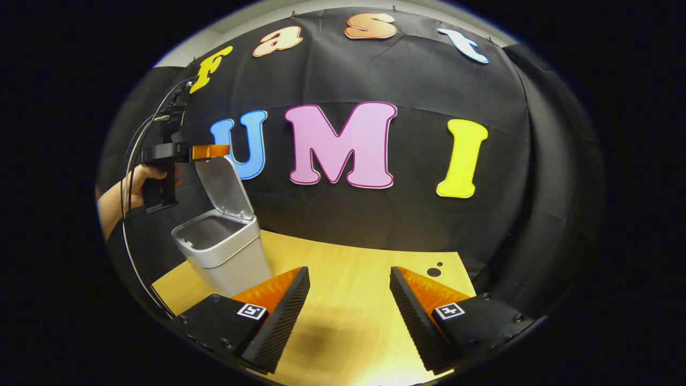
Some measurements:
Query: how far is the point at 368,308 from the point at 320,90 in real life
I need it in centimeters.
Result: 76.4
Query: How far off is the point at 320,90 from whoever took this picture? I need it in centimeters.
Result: 43.2
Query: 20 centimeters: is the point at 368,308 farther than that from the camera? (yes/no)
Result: Yes
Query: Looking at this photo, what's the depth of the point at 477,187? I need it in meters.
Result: 0.481
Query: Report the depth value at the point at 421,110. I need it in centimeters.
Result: 41.2
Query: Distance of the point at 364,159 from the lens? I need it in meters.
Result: 0.512
